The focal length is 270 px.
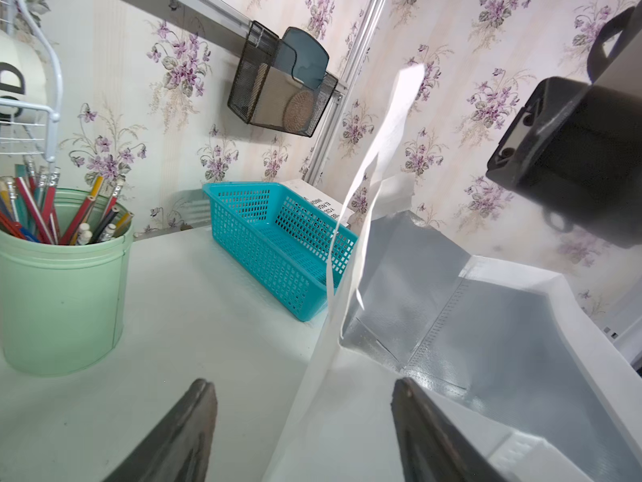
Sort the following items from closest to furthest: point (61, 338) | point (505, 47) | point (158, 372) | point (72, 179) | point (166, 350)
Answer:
point (61, 338), point (158, 372), point (166, 350), point (72, 179), point (505, 47)

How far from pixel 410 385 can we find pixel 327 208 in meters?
0.719

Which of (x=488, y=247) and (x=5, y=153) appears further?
(x=488, y=247)

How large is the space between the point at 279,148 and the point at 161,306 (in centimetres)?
55.2

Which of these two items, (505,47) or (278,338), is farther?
(505,47)

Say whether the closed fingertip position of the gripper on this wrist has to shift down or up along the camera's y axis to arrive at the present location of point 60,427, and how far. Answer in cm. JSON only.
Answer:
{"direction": "down", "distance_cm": 11.4}

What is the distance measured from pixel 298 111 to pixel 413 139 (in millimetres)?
410

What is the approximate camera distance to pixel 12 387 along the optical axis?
0.247 m

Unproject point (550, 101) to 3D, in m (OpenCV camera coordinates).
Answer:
(0.135, -0.077, 0.166)

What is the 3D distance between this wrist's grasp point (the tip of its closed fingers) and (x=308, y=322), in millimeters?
410

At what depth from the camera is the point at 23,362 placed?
0.253 metres

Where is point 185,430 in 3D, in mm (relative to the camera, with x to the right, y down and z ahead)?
(-37, 48, 72)

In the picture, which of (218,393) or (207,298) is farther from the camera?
(207,298)

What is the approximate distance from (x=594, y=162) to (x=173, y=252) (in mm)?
550

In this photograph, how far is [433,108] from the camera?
2.681 feet

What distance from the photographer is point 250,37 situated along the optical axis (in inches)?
18.67

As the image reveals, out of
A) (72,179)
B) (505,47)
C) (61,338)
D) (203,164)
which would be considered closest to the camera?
(61,338)

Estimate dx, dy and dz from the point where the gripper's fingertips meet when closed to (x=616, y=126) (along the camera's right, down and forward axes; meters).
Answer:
(0.174, -0.111, 0.068)

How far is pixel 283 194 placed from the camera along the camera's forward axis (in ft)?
2.370

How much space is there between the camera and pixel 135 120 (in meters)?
0.430

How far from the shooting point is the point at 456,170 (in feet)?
2.706

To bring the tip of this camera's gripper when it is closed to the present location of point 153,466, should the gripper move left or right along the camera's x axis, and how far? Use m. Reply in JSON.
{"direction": "left", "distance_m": 0.032}

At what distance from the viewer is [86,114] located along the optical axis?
373 mm

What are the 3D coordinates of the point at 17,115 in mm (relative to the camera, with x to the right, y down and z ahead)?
(-222, -86, 184)

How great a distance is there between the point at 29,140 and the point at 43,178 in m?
0.064

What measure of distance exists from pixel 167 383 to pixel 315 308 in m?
0.235

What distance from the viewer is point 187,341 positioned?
0.365 m
